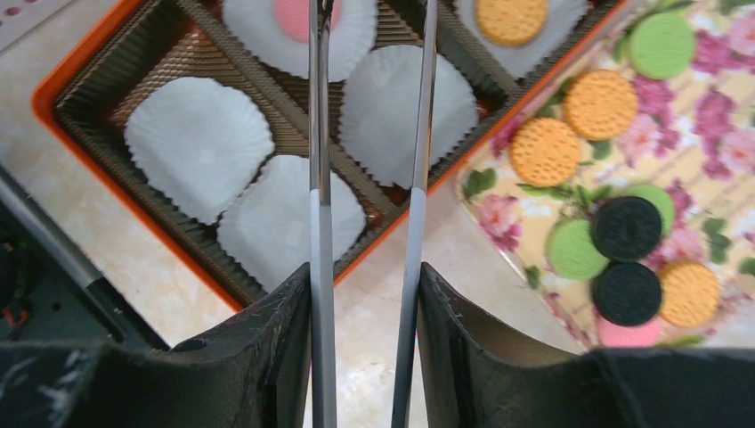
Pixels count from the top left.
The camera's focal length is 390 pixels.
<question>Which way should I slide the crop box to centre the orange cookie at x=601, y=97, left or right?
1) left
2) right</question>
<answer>2</answer>
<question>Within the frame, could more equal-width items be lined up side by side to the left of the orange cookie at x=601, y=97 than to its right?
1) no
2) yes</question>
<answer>2</answer>
